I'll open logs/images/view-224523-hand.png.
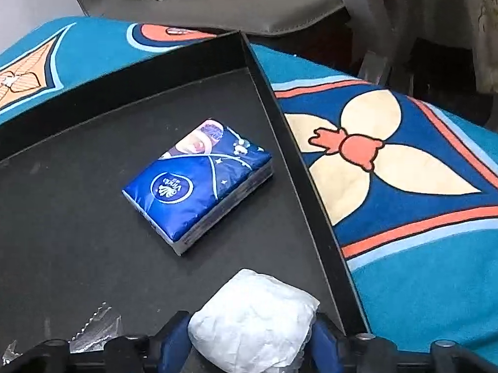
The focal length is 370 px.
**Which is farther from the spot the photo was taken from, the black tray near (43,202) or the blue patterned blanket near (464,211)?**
The black tray

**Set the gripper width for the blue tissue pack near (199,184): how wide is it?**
6.8 centimetres

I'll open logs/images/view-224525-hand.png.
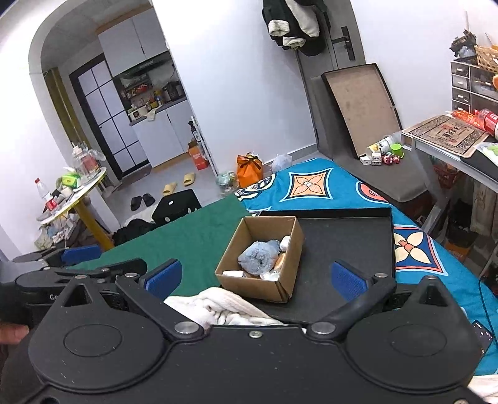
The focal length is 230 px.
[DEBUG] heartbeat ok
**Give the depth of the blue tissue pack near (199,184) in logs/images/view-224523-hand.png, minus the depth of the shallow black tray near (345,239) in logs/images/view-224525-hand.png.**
-38.8 centimetres

